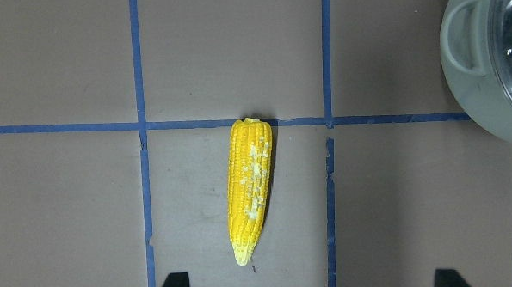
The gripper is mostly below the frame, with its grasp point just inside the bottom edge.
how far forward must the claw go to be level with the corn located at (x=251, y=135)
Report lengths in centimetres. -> 30.7 cm
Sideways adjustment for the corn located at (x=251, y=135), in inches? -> left: 1.8 in
